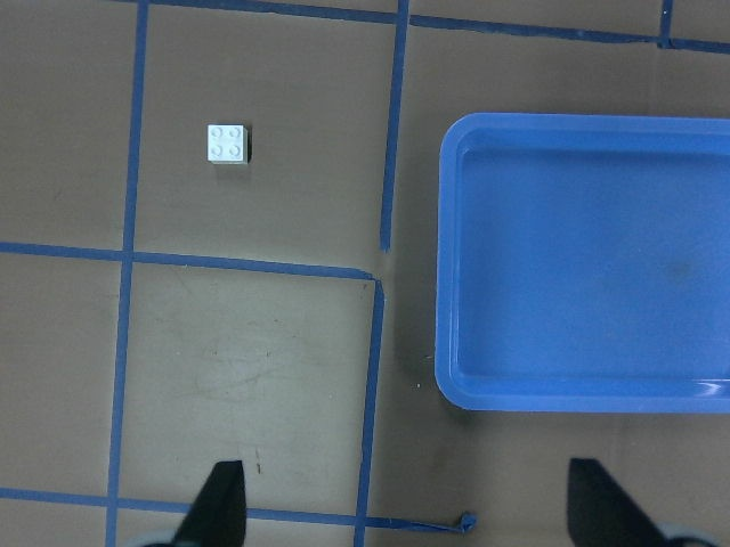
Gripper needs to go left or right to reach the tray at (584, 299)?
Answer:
right
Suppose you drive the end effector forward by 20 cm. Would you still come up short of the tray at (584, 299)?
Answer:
yes
